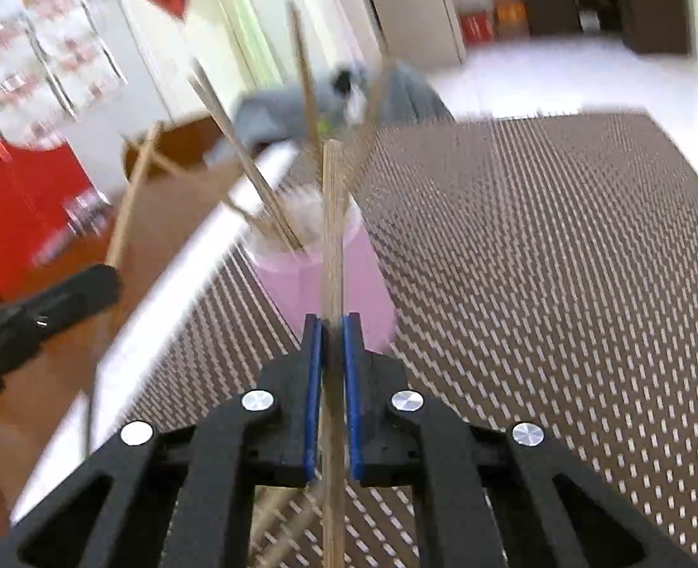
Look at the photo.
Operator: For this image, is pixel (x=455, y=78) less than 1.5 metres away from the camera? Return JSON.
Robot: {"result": false}
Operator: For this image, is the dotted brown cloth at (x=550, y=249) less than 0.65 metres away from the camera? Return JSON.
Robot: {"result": true}
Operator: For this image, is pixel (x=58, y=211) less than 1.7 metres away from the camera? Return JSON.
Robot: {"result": true}
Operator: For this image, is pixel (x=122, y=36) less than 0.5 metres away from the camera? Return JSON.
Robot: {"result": false}
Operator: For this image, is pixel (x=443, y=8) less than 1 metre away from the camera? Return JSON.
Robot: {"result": false}
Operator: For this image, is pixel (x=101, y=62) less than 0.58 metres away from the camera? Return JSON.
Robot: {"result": false}
